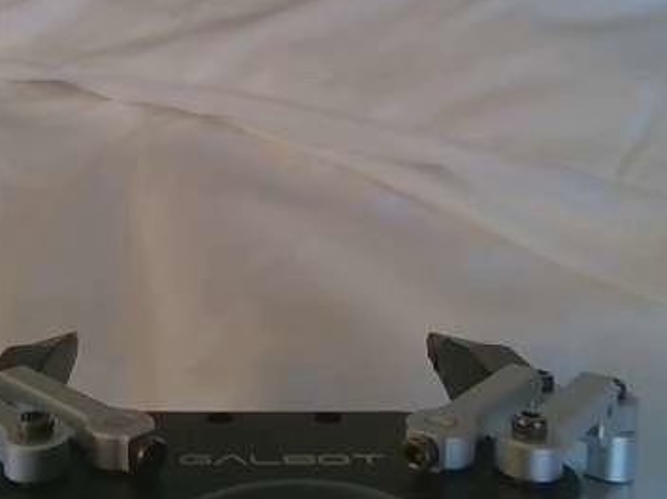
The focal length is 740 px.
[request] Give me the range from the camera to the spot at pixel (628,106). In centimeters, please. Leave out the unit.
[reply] 24.8
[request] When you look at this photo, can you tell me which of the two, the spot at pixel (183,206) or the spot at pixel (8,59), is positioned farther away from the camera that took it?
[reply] spot at pixel (8,59)
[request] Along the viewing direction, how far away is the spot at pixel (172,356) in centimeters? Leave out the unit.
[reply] 27.8
